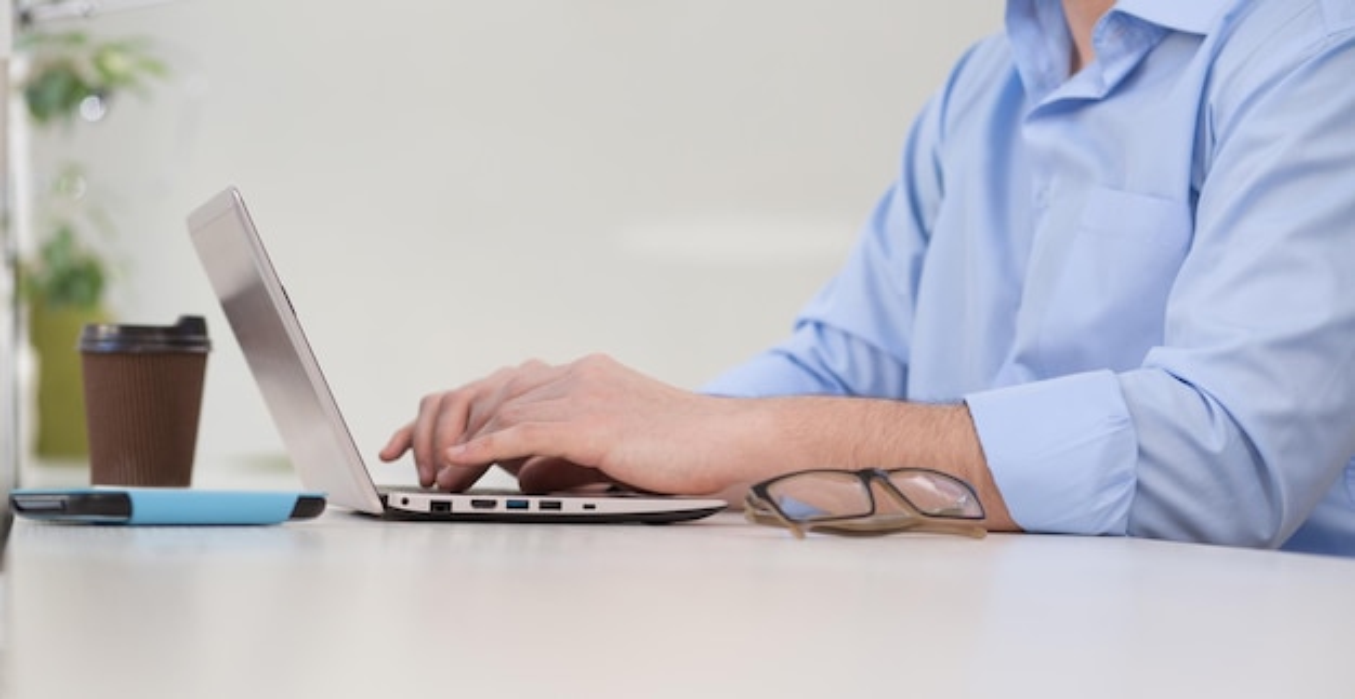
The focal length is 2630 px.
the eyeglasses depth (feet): 5.0
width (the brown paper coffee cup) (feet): 0.3
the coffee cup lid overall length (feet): 0.3
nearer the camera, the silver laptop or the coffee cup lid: silver laptop
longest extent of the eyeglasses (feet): 0.4
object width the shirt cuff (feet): 0.3
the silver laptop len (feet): 1.2
